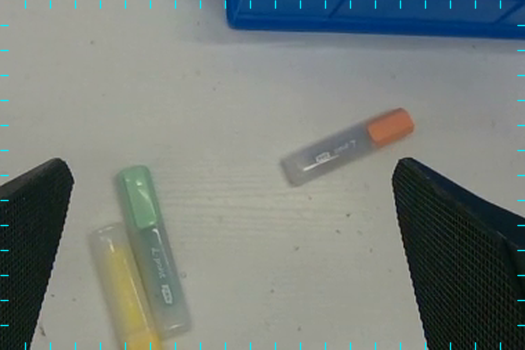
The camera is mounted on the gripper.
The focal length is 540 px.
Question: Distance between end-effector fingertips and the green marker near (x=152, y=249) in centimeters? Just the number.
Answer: 23.9

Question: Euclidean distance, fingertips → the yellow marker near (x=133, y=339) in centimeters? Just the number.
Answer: 24.2

